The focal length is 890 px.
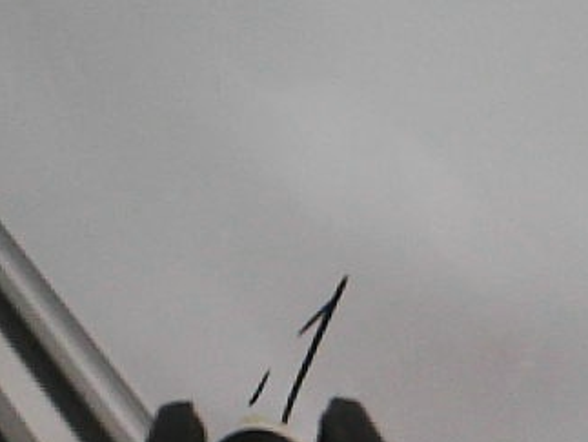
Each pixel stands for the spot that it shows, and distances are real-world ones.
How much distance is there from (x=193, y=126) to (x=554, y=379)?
0.121m

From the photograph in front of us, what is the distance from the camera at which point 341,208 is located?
235mm

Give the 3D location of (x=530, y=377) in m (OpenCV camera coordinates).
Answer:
(0.057, 0.038, 0.217)

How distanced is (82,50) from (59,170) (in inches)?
1.57

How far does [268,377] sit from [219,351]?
0.017 metres

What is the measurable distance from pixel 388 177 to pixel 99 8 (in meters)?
0.115

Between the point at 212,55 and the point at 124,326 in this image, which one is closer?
the point at 212,55

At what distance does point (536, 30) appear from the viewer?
8.28 inches

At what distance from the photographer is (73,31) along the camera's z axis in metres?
0.287

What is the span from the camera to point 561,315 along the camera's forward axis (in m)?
0.211

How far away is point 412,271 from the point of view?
0.227 meters

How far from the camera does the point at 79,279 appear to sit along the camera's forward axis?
285 millimetres

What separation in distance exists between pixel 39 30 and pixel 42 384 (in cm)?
12.8

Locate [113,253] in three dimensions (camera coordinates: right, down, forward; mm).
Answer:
(-57, 10, 279)

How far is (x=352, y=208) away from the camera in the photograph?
23.3 cm

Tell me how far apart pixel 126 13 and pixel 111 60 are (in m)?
0.016

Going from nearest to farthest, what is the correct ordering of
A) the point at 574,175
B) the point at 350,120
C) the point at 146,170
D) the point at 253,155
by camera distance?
1. the point at 574,175
2. the point at 350,120
3. the point at 253,155
4. the point at 146,170

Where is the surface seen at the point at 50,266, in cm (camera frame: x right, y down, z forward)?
(-8.0, 1.5, 29.1)

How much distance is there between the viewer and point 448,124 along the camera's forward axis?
22.0 cm

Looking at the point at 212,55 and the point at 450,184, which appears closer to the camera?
the point at 450,184

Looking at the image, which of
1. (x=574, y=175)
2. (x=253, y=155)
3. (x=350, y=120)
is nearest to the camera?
(x=574, y=175)

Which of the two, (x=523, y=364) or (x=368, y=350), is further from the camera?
(x=368, y=350)

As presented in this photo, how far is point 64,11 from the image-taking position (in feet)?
0.947
